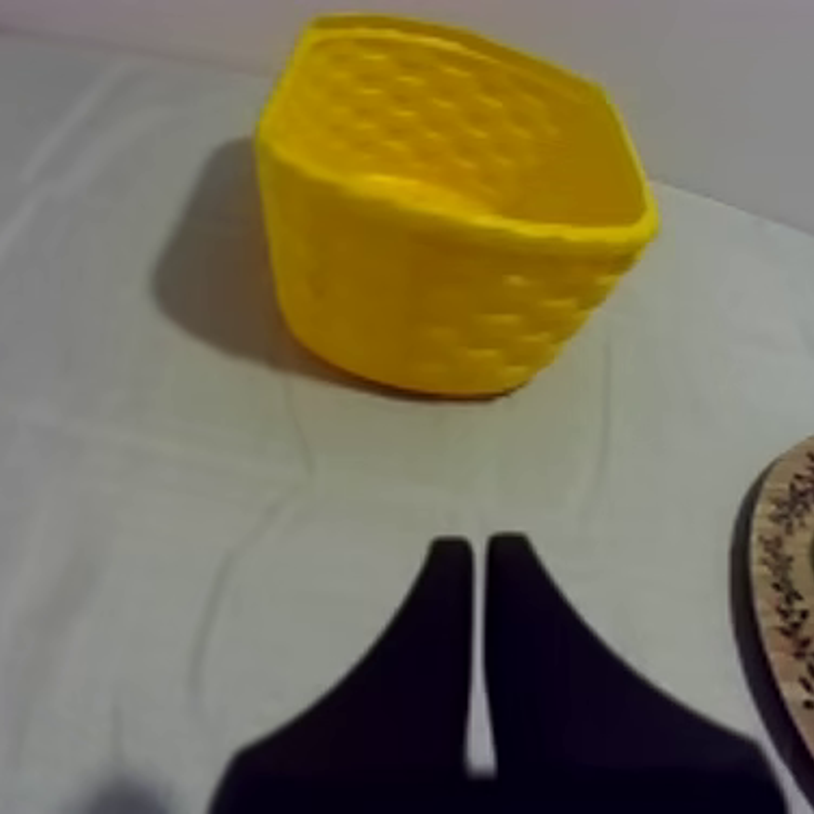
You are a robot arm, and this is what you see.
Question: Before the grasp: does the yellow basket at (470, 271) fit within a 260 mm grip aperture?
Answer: Yes.

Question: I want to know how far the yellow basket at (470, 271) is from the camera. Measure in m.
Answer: 0.354 m.

